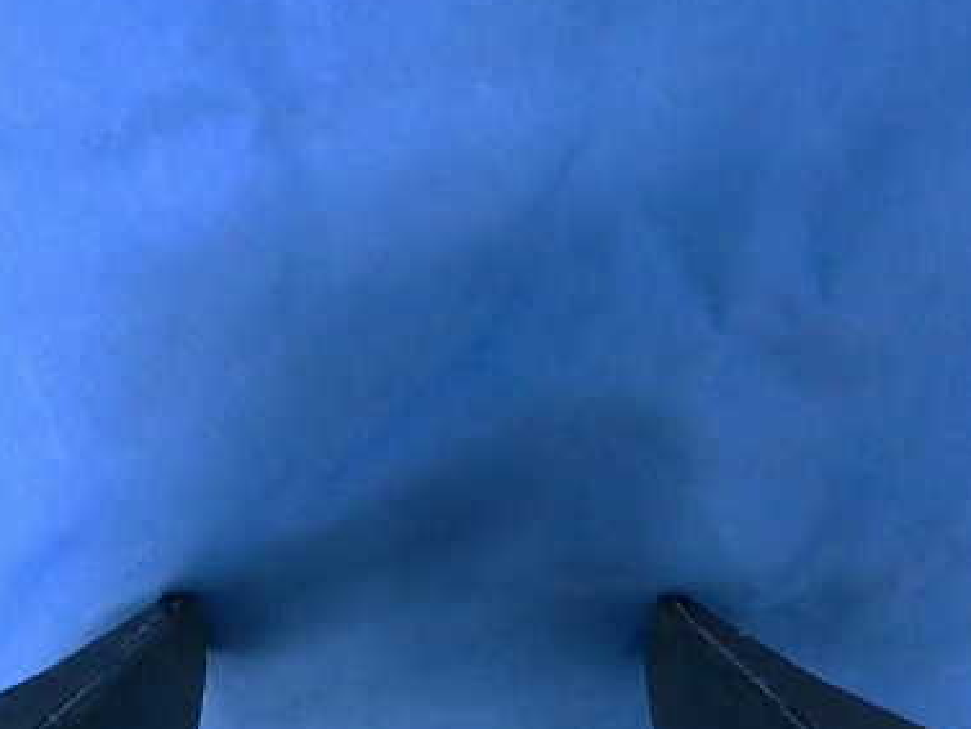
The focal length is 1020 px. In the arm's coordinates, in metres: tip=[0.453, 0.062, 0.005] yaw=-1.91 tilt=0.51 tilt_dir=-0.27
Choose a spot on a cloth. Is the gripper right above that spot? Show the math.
Cloth: pixel (426, 266)
Spot straight below the gripper: (404, 603)
Offset right in the picture ≈ 0.003 m
Offset up in the picture ≈ 0.050 m
Picture right, in the arm's axes = (cos(yaw), sin(yaw)) = (cos(-1.91), sin(-1.91)) = (-0.333, -0.943)
Picture up, in the arm's axes = (-sin(yaw), cos(yaw)) = (0.943, -0.333)
Move = offset right × picture right + offset up × picture up = 0.003 × (-0.333, -0.943) + 0.050 × (0.943, -0.333) = (0.046, -0.019) m
Goal = tip + move = (0.453, 0.062) + (0.046, -0.019) = (0.499, 0.043) m
Length of the move = √(0.046² + (-0.019)²) = 0.050 m
Lined up (within 0.02 m)? 0.050 ≥ 0.02, so no
